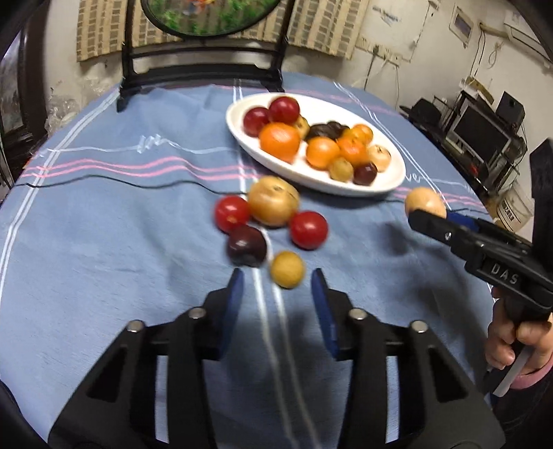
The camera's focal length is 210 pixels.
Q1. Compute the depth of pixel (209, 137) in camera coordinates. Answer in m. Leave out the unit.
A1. 0.257

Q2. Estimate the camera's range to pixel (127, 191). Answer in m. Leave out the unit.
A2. 0.171

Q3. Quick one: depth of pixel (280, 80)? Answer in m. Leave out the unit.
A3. 0.388

